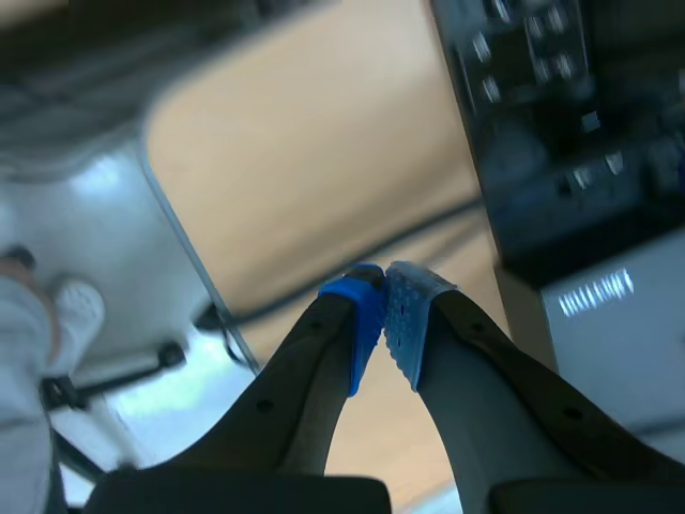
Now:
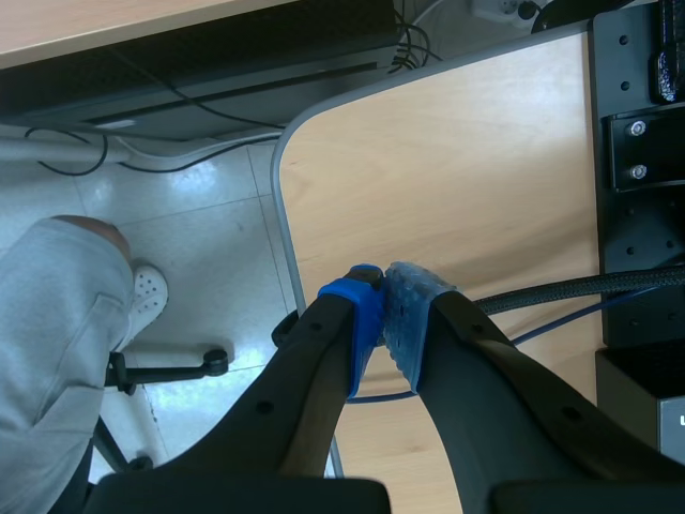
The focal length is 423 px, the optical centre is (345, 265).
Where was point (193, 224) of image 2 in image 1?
[109, 226]
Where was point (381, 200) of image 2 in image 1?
[262, 168]
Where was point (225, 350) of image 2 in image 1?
[178, 345]
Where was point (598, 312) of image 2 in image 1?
[489, 229]
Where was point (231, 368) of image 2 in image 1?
[190, 361]
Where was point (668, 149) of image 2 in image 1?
[513, 66]
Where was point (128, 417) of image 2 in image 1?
[96, 431]
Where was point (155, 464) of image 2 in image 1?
[139, 468]
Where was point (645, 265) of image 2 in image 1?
[518, 177]
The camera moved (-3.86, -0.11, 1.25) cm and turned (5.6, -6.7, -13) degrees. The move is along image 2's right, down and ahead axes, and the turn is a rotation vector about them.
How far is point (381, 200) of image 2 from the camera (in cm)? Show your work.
In image 1: (262, 168)
Lens distortion: small
Corrected for the turn = (262, 168) rotated by (-5.6, 6.7, 13) degrees = (332, 201)
Disparity in x = 332 - 381 = -49 px
Pixels from centre = 332 - 345 = -13 px
Depth = (focal length · move right - pixels from centre · move ahead) / disparity = (423 · (-3.86) - (-13) · 1.25) / (-49) = (-1632.78 - (-16.25)) / (-49) = -1616.53 / (-49) = 33.0 cm
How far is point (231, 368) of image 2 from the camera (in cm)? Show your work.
In image 1: (190, 361)
Lens distortion: small
Corrected for the turn = (190, 361) rotated by (-5.6, 6.7, 13) degrees = (219, 369)
Disparity in x = 219 - 231 = -12 px
Pixels from centre = 219 - 345 = -126 px
Depth = (focal length · move right - pixels from centre · move ahead) / disparity = (423 · (-3.86) - (-126) · 1.25) / (-12) = (-1632.78 - (-157.5)) / (-12) = -1475.28 / (-12) = 122.9 cm
